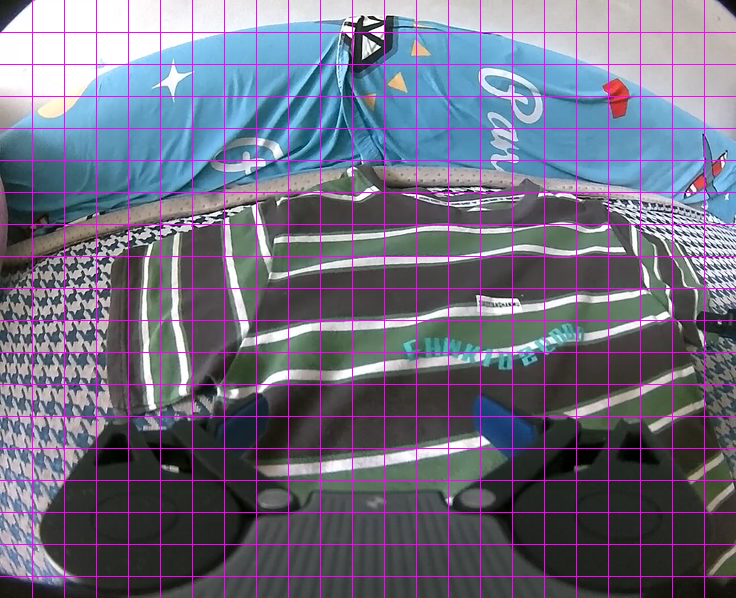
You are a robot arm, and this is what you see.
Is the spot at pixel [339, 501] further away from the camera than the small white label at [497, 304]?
No.
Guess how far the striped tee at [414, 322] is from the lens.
22.1 centimetres.
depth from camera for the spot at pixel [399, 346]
21.0 centimetres.
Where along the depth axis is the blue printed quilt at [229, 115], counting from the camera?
27.6 centimetres.
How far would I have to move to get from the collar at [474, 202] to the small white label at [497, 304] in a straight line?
12.1 centimetres.
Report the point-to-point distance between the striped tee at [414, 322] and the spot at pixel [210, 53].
33.3 centimetres.
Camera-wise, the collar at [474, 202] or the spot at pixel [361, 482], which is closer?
The spot at pixel [361, 482].
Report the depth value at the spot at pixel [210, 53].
24.1 centimetres.
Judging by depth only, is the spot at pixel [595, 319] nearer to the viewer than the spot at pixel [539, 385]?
No.
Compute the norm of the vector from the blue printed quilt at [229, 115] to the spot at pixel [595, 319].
37.8 centimetres.
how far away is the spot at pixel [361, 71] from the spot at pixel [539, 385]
31.3 centimetres.
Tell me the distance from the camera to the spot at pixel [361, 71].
27.2 centimetres.
